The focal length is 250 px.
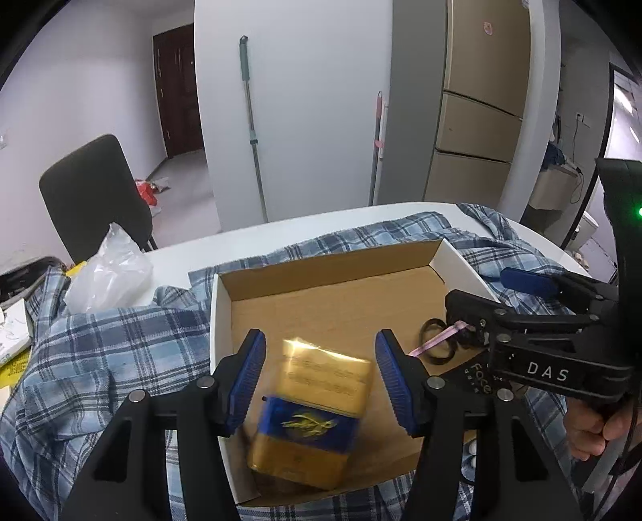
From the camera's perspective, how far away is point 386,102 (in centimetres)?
105.4

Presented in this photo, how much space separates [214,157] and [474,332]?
127.3 centimetres

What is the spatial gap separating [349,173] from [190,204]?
1.472 m

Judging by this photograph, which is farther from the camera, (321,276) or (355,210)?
(355,210)

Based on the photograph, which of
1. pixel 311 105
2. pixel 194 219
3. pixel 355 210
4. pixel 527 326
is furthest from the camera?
pixel 194 219

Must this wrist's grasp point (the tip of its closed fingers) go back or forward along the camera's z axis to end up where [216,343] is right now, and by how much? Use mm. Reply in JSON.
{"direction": "forward", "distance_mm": 27}

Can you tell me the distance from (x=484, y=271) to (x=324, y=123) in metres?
1.127

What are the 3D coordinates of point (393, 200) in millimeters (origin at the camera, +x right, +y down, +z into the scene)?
(400, -382, 1276)

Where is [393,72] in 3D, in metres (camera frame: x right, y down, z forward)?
(0.367, -0.996, 0.900)

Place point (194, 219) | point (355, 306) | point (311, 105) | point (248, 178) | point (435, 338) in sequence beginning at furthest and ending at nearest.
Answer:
point (194, 219) > point (248, 178) > point (311, 105) > point (355, 306) > point (435, 338)

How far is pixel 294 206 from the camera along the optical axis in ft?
4.503

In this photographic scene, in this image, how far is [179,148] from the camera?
3.047 meters

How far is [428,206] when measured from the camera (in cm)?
40.5

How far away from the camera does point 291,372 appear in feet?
0.423

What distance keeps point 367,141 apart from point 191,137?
10.335 feet

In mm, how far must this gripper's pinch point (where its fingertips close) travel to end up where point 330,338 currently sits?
81

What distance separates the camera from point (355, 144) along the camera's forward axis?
47.04 inches

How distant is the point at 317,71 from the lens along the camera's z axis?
88.9 cm

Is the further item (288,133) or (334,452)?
(288,133)

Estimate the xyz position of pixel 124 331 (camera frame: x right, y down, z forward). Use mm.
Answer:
(-170, 53, 159)

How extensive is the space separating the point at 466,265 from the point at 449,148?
826mm

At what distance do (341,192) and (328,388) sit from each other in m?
1.363

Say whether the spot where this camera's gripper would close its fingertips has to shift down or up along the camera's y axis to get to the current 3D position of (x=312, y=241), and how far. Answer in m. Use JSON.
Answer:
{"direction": "up", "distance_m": 0.072}

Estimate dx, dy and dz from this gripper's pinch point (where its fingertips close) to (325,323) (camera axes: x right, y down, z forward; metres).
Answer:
(0.005, 0.013, 0.088)

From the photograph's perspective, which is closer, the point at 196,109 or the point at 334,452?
the point at 334,452

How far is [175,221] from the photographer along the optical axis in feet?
5.731

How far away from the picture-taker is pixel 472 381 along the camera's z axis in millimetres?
152
